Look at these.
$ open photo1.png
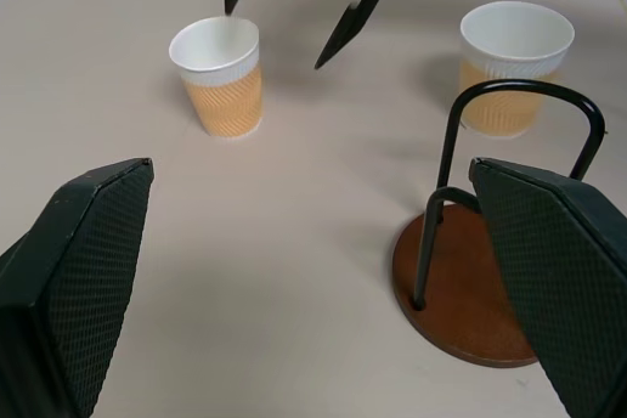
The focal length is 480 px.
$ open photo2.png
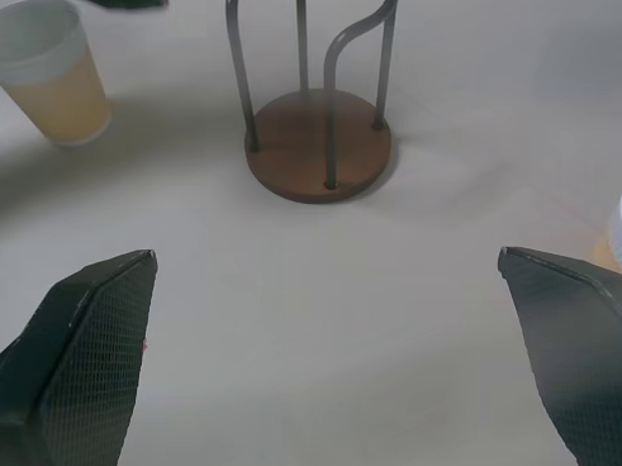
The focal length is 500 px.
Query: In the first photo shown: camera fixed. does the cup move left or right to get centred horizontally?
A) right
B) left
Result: A
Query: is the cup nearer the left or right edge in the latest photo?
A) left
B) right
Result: A
